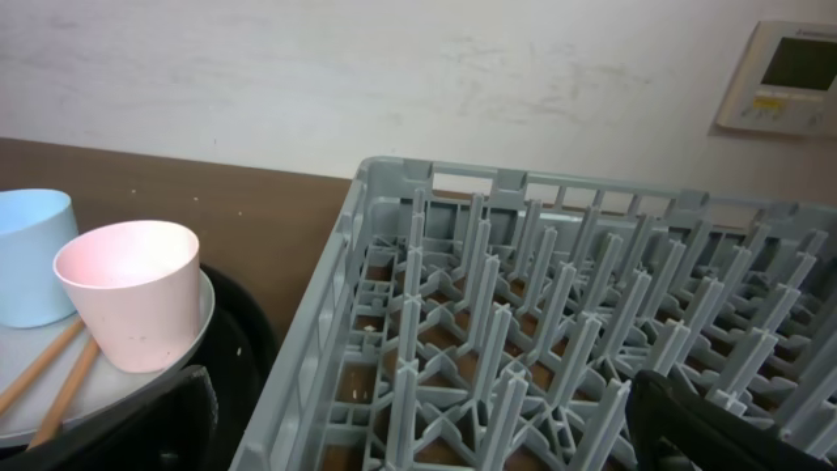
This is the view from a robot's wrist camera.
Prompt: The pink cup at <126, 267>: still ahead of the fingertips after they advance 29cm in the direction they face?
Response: Nope.

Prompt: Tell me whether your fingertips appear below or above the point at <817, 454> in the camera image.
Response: Above.

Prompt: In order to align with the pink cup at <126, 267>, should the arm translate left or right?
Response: Left.

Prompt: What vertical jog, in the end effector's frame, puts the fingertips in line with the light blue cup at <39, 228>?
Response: Down by 4.2cm.

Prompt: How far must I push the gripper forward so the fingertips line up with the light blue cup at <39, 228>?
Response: 18.3cm.

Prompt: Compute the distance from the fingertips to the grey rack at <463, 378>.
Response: 21.9cm.

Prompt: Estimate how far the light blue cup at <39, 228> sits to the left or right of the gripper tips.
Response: Left by 25.2cm.

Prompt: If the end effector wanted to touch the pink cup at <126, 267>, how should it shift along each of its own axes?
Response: Left by 20.2cm, then down by 7.2cm, then forward by 18.3cm.

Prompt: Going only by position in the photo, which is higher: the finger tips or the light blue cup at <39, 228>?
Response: The light blue cup at <39, 228>.

